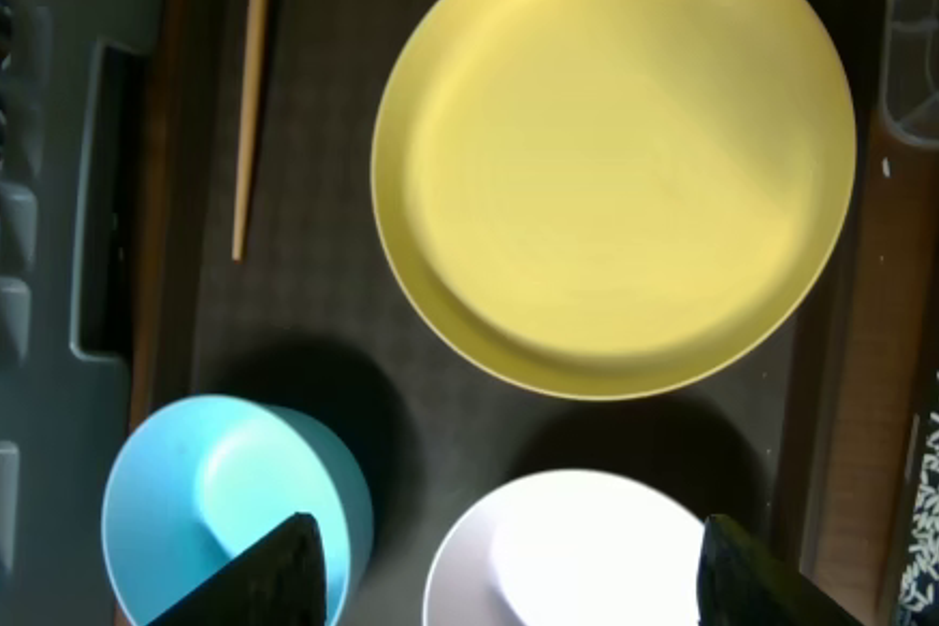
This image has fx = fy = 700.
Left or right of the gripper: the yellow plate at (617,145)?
right
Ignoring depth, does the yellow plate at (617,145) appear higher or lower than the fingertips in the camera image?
higher
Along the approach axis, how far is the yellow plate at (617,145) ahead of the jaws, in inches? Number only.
8.4
